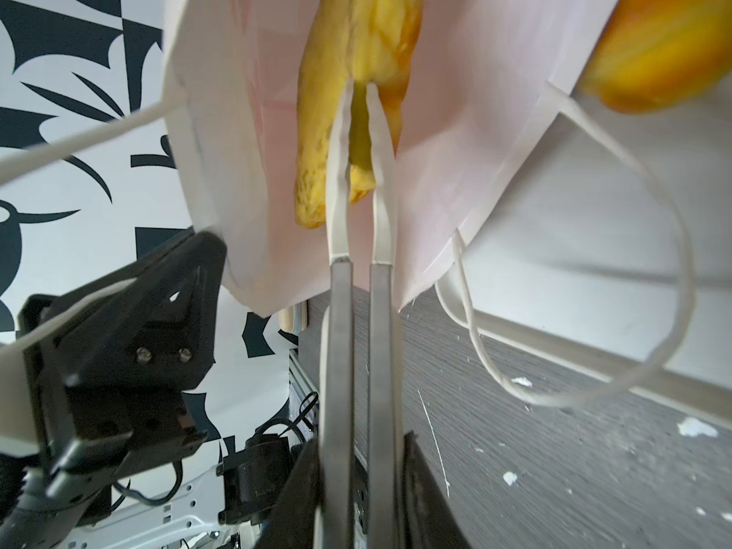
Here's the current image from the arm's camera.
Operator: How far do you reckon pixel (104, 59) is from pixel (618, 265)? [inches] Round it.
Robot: 29 in
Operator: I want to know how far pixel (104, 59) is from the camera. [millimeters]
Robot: 509 mm
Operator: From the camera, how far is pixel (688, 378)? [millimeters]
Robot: 120 mm
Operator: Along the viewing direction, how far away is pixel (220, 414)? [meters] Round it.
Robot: 0.67 m
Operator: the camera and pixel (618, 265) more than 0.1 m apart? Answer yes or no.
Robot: yes
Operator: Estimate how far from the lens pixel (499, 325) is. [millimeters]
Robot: 190 mm
